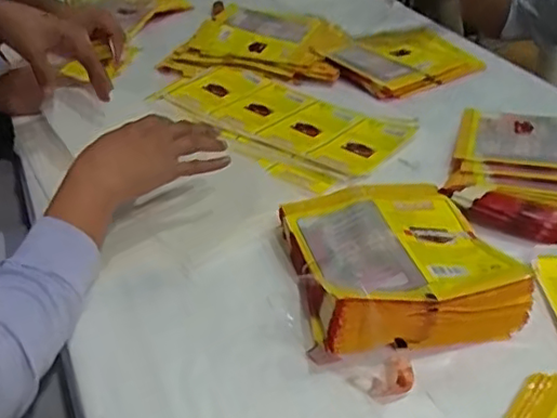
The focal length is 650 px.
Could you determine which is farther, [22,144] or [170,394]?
[22,144]

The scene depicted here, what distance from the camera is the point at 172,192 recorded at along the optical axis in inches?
28.68

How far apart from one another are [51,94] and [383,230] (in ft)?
1.510

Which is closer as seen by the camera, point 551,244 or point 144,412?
point 144,412

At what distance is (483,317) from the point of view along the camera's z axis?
0.547 meters

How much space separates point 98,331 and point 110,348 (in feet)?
0.073

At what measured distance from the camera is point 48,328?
1.692 ft

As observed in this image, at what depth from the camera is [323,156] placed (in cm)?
80.1

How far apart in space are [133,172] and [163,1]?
0.722 metres

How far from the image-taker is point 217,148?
2.286 ft

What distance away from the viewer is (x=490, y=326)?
21.65 inches

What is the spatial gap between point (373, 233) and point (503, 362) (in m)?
0.159

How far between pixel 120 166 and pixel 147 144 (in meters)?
0.049

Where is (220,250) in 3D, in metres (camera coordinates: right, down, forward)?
(-0.058, 0.042, 0.651)

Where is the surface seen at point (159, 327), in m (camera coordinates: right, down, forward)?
(-0.103, 0.102, 0.562)

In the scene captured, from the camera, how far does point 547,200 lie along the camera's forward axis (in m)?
0.675

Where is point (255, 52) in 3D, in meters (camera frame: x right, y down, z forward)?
(-0.035, -0.242, 1.002)

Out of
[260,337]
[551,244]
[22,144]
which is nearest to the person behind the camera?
[260,337]

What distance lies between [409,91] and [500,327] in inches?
18.30

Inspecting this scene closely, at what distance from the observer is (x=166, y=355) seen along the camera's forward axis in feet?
1.758

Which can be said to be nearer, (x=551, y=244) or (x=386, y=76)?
(x=551, y=244)

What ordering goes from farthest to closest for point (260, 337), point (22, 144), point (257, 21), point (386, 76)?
point (257, 21) → point (386, 76) → point (22, 144) → point (260, 337)

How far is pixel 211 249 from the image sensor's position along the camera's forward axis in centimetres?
65.2
